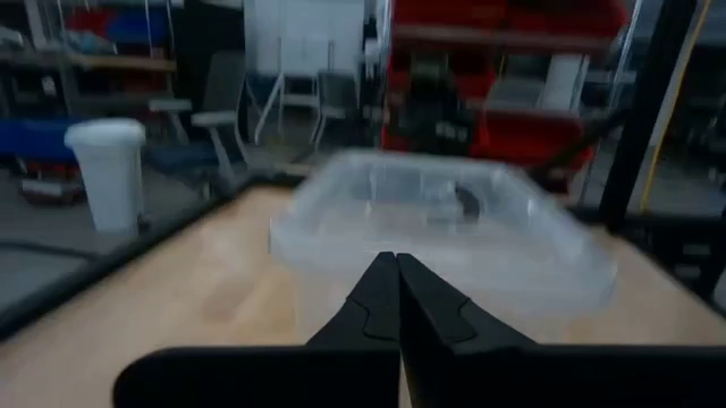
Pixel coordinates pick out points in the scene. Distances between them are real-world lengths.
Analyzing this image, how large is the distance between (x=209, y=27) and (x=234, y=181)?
4011 mm

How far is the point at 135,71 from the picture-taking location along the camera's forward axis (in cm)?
357.9

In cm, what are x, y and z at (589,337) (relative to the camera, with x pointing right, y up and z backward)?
(23.9, -13.9, -38.8)

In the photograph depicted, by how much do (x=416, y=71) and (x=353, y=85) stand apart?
9.115 feet

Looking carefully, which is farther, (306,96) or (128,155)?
(306,96)

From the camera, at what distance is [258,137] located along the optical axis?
491.6 centimetres

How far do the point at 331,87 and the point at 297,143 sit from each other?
1687mm

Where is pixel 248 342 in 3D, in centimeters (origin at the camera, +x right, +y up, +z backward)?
(-10.8, -12.6, -34.1)

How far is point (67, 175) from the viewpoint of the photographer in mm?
2592

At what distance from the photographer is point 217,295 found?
1.335 feet

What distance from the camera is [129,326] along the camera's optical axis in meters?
0.349

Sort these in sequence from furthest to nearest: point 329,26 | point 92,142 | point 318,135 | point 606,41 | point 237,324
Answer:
point 329,26, point 318,135, point 92,142, point 606,41, point 237,324

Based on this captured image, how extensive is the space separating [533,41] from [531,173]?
55.51 inches

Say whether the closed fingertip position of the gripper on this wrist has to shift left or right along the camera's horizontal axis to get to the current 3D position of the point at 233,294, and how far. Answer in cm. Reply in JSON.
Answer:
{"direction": "left", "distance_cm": 15.9}

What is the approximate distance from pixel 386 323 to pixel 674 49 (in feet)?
2.572

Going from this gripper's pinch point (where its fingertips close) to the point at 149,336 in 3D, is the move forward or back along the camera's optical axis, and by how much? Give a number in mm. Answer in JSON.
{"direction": "forward", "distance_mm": 230}

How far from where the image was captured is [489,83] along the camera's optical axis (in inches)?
74.50

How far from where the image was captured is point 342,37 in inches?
179.38

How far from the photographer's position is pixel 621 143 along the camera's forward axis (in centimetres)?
66.1

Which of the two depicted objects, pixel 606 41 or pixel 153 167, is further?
pixel 153 167

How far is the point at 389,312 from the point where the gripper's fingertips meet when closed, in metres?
0.041

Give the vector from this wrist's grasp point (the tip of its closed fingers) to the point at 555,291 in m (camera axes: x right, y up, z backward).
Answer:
(0.088, -0.025, -0.079)

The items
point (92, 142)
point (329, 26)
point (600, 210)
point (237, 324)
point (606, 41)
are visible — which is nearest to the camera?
point (237, 324)

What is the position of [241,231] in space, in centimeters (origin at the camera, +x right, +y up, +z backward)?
(-19.3, -3.8, -57.2)

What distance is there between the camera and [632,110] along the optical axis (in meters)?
0.639

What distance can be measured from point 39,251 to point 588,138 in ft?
8.303

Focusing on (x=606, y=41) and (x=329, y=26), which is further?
(x=329, y=26)
